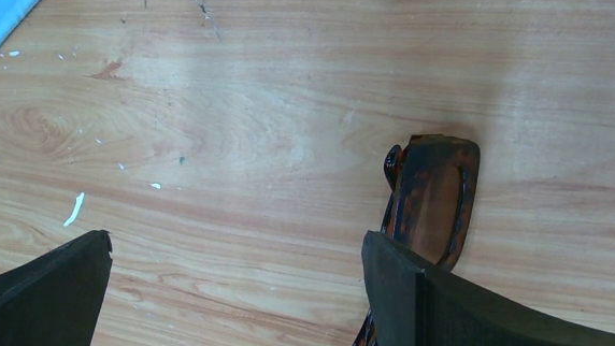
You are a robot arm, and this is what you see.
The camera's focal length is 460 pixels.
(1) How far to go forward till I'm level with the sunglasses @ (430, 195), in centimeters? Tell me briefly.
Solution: Depth-wise, along the approach, the sunglasses @ (430, 195) lies in front of the fingers by 4.0 centimetres.
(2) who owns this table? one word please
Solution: unknown
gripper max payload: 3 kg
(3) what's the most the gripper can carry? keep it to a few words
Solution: 3 kg
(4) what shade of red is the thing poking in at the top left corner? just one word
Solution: blue
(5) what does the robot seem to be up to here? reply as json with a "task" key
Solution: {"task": "picking up the folded tortoiseshell glasses"}
